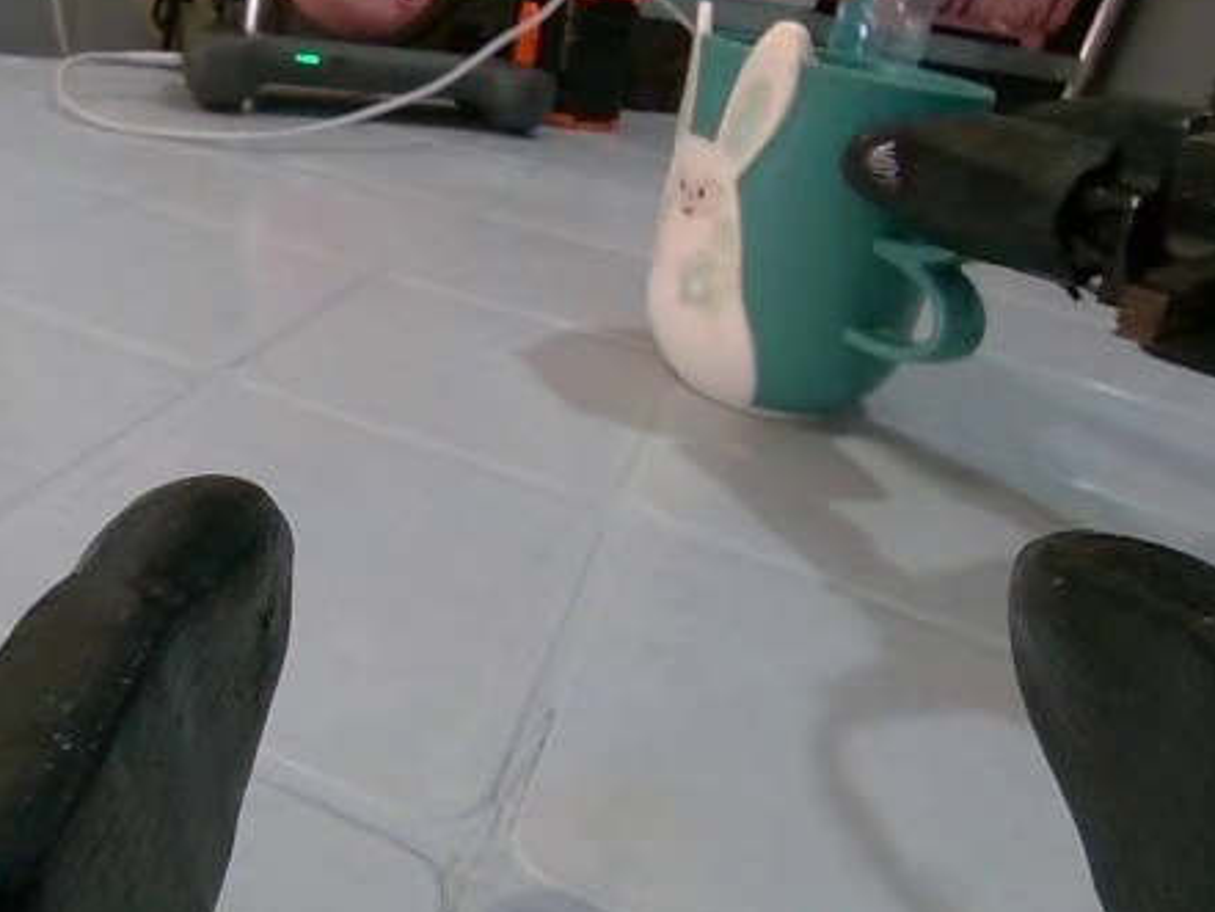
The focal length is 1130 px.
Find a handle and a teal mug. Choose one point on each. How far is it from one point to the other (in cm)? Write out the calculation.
Handle: pixel (935, 268), depth ≈ 27.8 cm
Teal mug: pixel (794, 293), depth ≈ 29.5 cm
Gap across the image ≈ 3.2 cm
Depth gap = 29.5 - 27.8 = 1.7 cm
Total distance = √(gap across the image² + depth gap²) = √(3.2² + 1.7²) = 3.6 cm
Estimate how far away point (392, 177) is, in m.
0.514
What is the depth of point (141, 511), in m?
0.088
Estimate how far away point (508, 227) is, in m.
0.468
